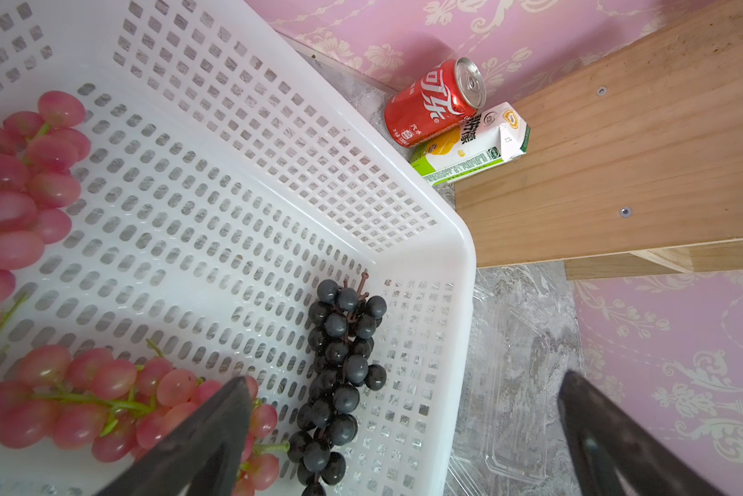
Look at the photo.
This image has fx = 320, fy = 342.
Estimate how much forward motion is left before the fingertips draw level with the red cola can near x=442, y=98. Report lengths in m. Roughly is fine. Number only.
0.28
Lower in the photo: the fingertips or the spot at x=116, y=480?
the spot at x=116, y=480
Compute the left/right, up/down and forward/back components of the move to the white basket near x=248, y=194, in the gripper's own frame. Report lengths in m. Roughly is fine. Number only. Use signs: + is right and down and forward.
-0.13, +0.02, +0.18
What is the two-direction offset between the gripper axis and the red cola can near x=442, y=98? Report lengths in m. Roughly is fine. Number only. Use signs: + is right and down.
+0.04, -0.04
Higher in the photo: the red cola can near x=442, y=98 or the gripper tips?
the red cola can near x=442, y=98
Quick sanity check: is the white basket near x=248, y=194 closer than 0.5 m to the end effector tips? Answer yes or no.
yes
